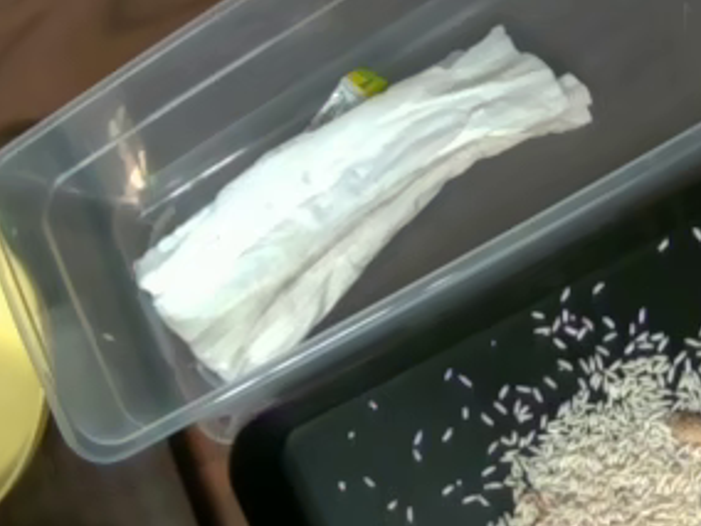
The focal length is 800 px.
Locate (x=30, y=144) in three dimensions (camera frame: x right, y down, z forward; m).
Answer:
(-0.124, -0.046, 0.315)

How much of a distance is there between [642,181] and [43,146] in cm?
22.7

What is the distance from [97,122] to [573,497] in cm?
25.2

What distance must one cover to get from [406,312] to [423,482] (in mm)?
100

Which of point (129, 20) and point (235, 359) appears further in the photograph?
point (129, 20)

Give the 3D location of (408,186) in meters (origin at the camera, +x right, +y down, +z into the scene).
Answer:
(0.025, -0.032, 0.342)

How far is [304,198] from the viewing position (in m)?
0.345

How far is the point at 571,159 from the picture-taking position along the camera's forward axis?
35.2 cm

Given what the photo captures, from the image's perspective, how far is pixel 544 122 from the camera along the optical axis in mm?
344

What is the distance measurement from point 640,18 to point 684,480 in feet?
0.656

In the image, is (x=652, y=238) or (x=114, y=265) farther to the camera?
(x=114, y=265)

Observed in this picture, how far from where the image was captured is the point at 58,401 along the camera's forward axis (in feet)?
0.962

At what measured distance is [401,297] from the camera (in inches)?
11.13

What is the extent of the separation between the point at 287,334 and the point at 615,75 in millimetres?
184

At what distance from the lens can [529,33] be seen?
0.365 metres

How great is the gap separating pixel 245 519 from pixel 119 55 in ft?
0.817

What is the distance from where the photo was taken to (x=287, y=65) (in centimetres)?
35.0

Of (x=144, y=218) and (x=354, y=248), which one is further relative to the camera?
(x=144, y=218)

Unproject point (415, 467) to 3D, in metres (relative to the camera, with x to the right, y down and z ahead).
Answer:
(0.030, 0.093, 0.358)

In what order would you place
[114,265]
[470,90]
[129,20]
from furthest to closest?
1. [129,20]
2. [114,265]
3. [470,90]

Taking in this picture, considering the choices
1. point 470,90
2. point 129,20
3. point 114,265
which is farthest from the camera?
point 129,20

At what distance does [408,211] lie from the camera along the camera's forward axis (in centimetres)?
34.5

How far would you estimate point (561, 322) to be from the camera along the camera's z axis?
349 mm
